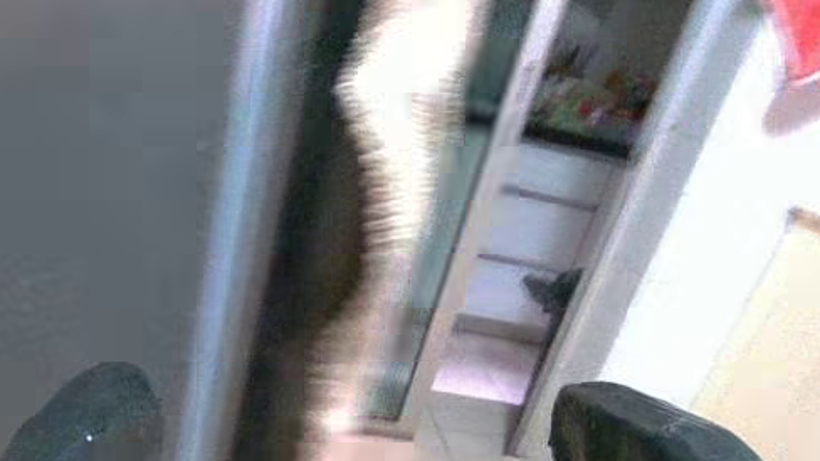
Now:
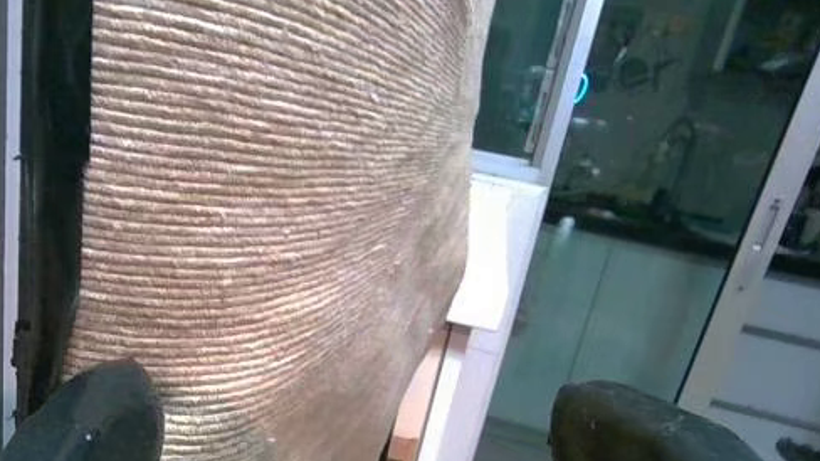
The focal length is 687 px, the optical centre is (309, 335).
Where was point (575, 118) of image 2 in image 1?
out of view
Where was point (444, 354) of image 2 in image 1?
hidden
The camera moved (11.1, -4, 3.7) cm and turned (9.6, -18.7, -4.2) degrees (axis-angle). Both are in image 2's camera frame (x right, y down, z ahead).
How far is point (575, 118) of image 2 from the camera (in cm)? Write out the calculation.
Match in image 1: out of view, so can't triangulate
Depth by eye ≈ 108.9 cm
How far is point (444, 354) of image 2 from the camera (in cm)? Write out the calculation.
Match in image 1: hidden, so can't triangulate
Depth by eye ≈ 71.8 cm
